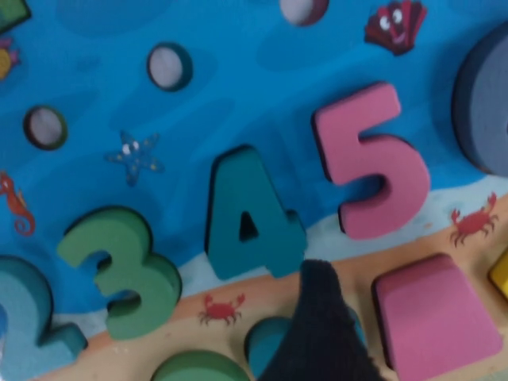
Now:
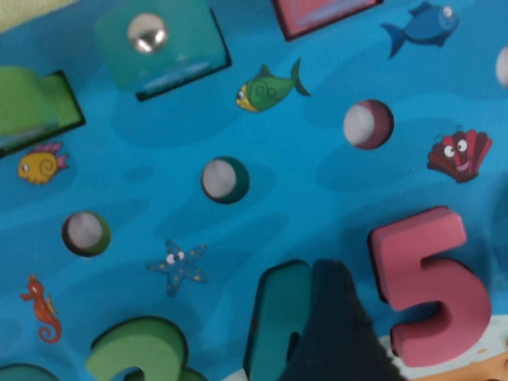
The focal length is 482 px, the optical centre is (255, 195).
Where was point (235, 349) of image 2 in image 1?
[195, 233]
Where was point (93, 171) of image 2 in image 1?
[44, 67]
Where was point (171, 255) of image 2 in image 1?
[127, 146]
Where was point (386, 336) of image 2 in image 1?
[335, 215]
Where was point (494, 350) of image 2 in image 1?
[439, 224]
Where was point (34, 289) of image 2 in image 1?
[5, 184]
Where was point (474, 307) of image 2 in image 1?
[413, 177]
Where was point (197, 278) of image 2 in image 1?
[153, 167]
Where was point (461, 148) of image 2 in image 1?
[396, 19]
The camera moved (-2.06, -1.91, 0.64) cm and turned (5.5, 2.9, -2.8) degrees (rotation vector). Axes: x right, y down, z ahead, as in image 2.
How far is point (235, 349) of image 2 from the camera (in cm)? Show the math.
In image 1: (195, 233)
Lens distortion: small
With the camera's turn undone = (195, 233) rotated by (-5.5, -2.9, 2.8) degrees = (166, 277)
Shift in y = 277 − 349 = -72 px
Pixels from centre = 277 − 195 = 82 px
Depth = (focal length × move down − pixels from centre × move ahead) ÷ shift = (482 × (-1.91) − 82 × 0.64) ÷ (-72) = (-920.62 − 52.48) ÷ (-72) = -973.1 ÷ (-72) = 13.5 cm
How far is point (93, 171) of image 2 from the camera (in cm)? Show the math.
In image 1: (44, 67)
Lens distortion: small
With the camera's turn undone = (44, 67) rotated by (-5.5, -2.9, 2.8) degrees = (25, 102)
Shift in y = 102 − 171 = -69 px
Pixels from centre = 102 − 195 = -93 px
Depth = (focal length × move down − pixels from centre × move ahead) ÷ shift = (482 × (-1.91) − (-93) × 0.64) ÷ (-69) = (-920.62 − (-59.52)) ÷ (-69) = -861.1 ÷ (-69) = 12.5 cm
